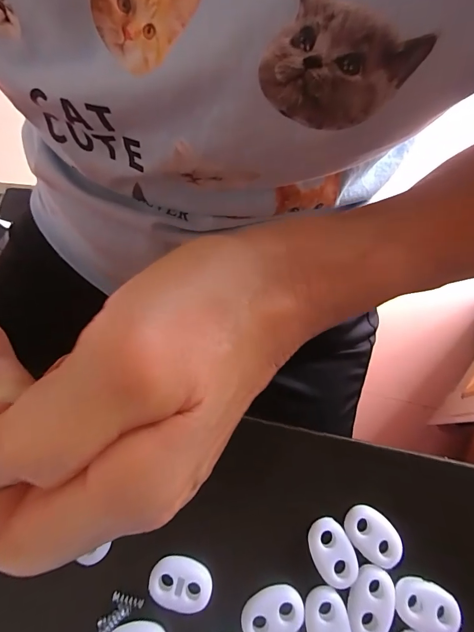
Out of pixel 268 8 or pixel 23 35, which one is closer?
pixel 268 8

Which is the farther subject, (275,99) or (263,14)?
(275,99)

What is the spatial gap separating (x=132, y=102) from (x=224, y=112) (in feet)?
0.135

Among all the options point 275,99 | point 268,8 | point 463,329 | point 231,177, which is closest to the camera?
point 268,8

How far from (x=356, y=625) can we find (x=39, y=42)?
0.848 feet

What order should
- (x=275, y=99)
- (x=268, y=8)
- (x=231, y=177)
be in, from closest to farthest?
1. (x=268, y=8)
2. (x=275, y=99)
3. (x=231, y=177)

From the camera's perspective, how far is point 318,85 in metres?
0.136

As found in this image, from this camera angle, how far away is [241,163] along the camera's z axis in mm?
180

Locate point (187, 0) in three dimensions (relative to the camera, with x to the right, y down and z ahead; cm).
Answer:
(-1.8, -11.7, 13.0)

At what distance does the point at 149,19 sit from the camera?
13.9cm

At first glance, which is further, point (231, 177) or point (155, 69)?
point (231, 177)

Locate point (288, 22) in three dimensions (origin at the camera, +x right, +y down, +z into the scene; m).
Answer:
(0.017, -0.099, 0.117)

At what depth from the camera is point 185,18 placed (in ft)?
0.433

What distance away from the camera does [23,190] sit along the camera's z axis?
724mm

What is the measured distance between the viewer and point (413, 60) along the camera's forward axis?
12.9 centimetres

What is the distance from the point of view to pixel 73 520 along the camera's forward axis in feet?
0.283

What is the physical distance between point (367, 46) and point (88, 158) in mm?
155

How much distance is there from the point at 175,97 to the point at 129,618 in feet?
0.658

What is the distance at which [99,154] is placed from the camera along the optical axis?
0.655ft

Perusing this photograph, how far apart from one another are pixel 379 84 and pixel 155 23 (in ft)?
0.299

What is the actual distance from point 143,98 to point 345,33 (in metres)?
0.084

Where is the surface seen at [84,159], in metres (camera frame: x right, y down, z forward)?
(-0.088, -0.091, 0.207)

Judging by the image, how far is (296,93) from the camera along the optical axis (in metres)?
0.139
